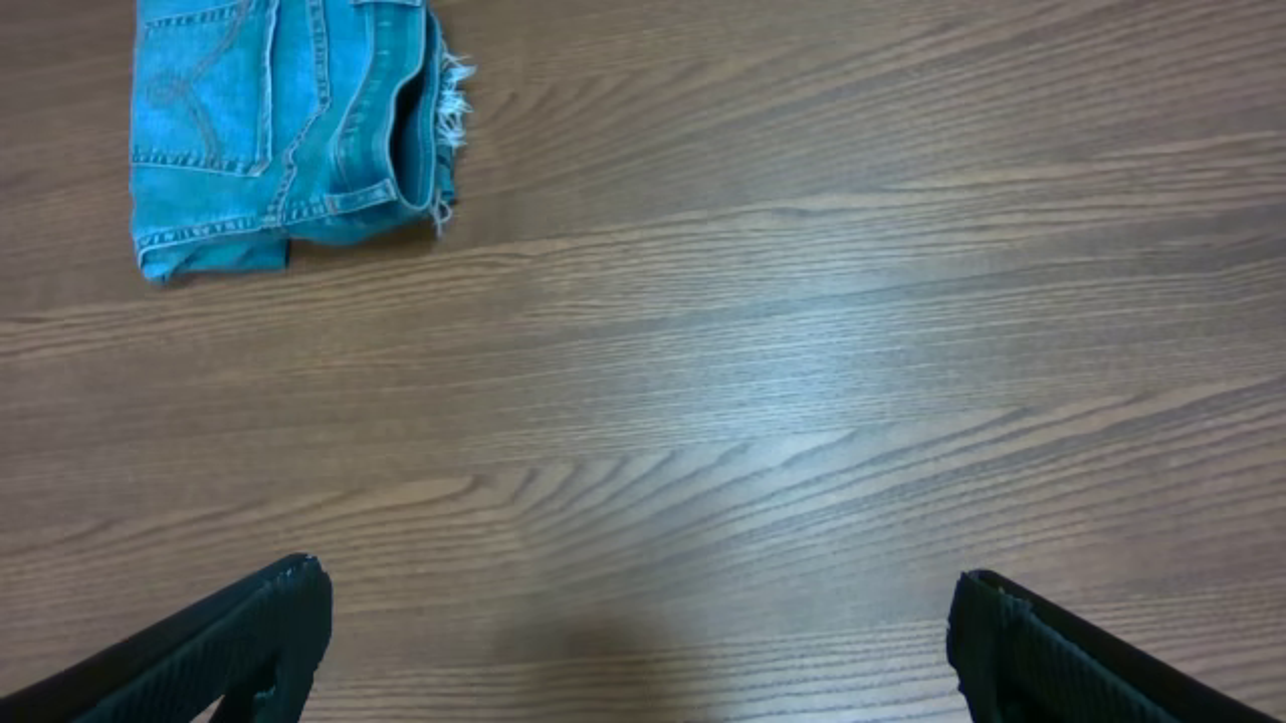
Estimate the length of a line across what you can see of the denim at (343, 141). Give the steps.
Physical size ≈ 23.4 cm
Endpoints: (131, 141), (461, 141)
Size in pixels = 461 − 131 = 330 px
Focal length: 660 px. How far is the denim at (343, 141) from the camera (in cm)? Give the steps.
Depth = focal length × physical size / size in pixels = 660 × 23.4 / 330 = 46.8 cm
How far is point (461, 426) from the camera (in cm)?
44.7
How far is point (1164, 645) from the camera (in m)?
0.380
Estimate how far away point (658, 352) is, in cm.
44.3
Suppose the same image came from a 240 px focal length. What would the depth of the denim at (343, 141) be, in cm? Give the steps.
Depth = focal length × physical size / size in pixels = 240 × 23.4 / 330 = 17.0 cm
